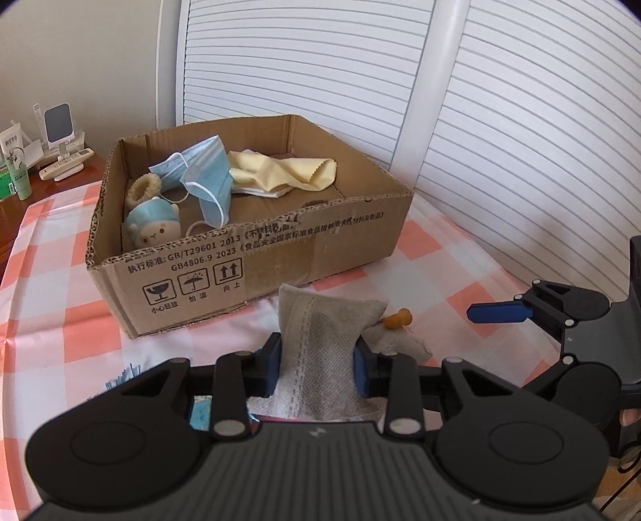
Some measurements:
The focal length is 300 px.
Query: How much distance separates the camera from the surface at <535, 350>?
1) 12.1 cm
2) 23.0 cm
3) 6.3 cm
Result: 2)
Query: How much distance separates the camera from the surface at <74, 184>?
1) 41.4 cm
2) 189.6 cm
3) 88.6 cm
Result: 1)
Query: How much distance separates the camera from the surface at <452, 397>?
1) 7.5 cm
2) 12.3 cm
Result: 1)
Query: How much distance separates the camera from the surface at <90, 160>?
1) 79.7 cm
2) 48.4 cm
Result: 2)
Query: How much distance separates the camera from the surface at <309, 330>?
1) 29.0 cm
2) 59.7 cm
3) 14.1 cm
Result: 3)
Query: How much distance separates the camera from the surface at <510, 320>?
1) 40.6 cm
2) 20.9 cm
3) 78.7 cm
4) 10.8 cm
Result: 2)
